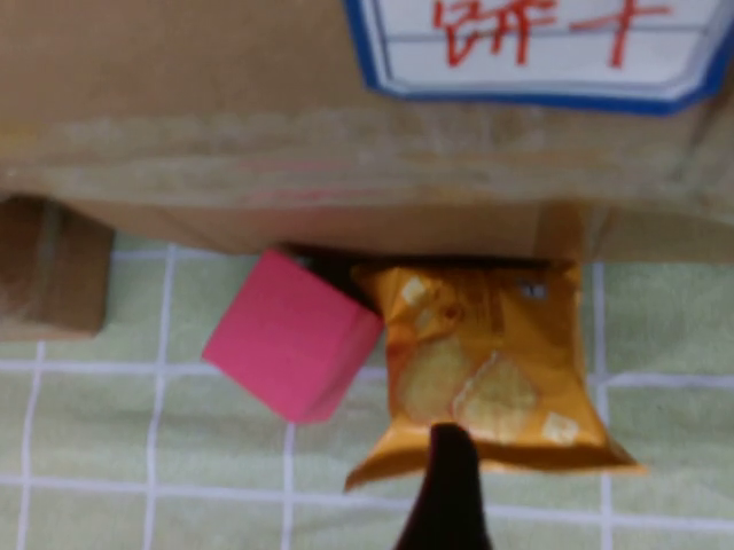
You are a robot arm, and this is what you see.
Compute the depth of the point at column 560, row 423 in camera coordinates. Answer: 0.174 m
How far away does the point at column 549, row 265 sit from the point where this was shot? Answer: 0.210 m
Which of the point at column 622, row 366 and the point at column 524, row 407 is at the greater distance from the camera? Answer: The point at column 622, row 366
What's the as-the-crow-flies distance from the point at column 560, row 423 to the point at column 622, row 366? Answer: 0.055 m
Which of the point at column 348, row 322 and the point at column 371, row 427 is the camera farther from? Answer: The point at column 371, row 427
What's the z-distance of the point at column 336, row 361 from the camera? Answer: 0.201 m
